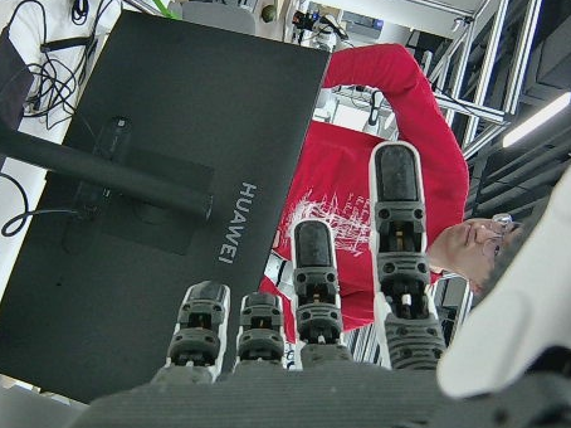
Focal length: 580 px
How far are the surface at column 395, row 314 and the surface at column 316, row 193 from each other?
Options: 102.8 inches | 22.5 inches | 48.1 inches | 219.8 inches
48.1 inches

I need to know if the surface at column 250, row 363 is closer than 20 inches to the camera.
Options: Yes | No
Yes

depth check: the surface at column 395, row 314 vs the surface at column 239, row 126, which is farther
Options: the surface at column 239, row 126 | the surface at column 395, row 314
the surface at column 239, row 126

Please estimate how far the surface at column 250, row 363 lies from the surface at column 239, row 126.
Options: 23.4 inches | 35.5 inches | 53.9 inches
23.4 inches

